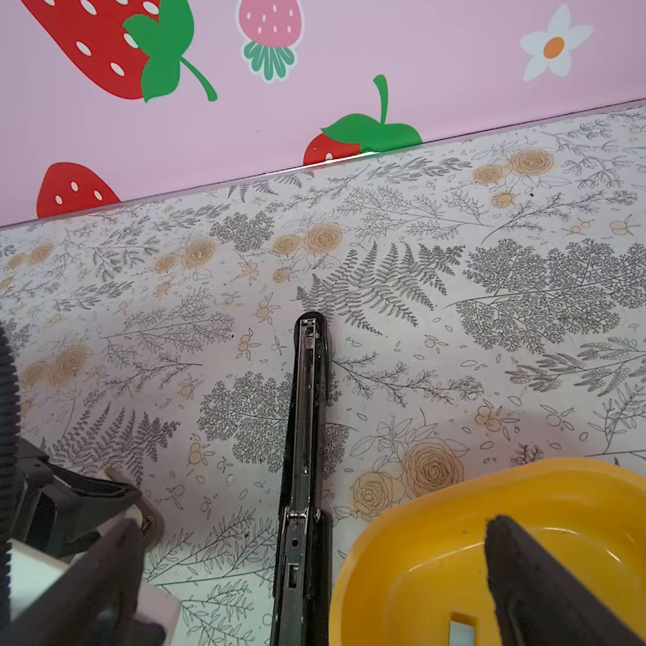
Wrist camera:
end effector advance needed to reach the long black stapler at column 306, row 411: 15.8 cm
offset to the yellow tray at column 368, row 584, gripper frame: 2.9 cm right, 11.6 cm down, 6.0 cm forward
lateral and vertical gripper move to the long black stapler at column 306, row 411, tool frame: 0.3 cm left, 9.4 cm down
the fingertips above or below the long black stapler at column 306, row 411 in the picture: below
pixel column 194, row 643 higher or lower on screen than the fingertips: lower
